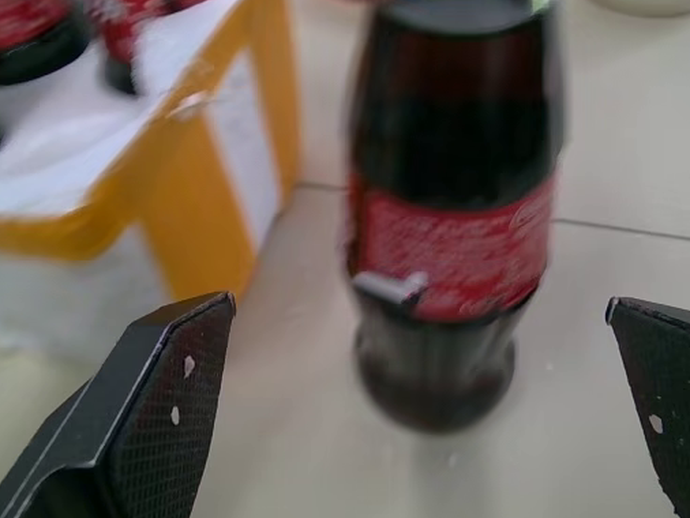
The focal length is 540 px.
[INFO] closest to lens, the surface at column 195, row 3 or the surface at column 503, row 503: the surface at column 503, row 503
[INFO] shallower of the surface at column 246, row 86 and the surface at column 36, row 233: the surface at column 36, row 233
[INFO] the surface at column 150, row 515 depth estimate: 2.5 inches
